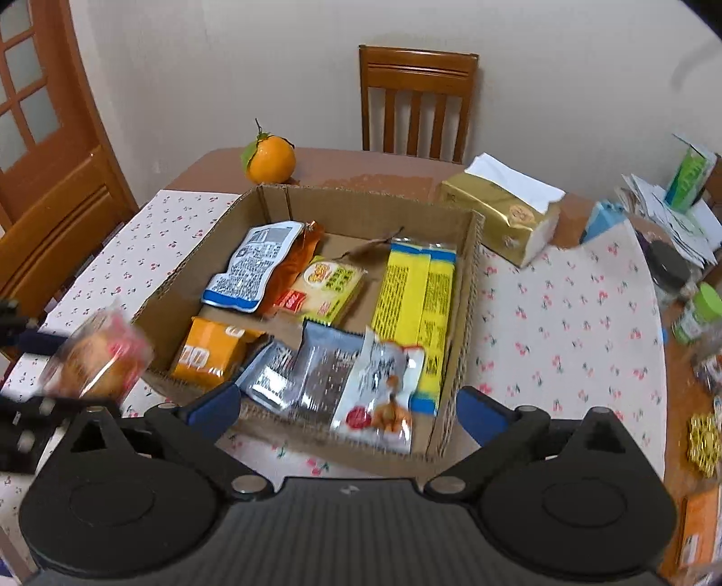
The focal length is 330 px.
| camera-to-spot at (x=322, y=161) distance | 551 millimeters. |
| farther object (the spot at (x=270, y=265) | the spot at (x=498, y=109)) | The spot at (x=498, y=109). |
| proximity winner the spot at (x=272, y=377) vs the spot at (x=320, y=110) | The spot at (x=272, y=377). |
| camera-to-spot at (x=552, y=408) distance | 253 millimeters. |
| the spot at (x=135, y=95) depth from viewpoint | 1233 millimeters. |
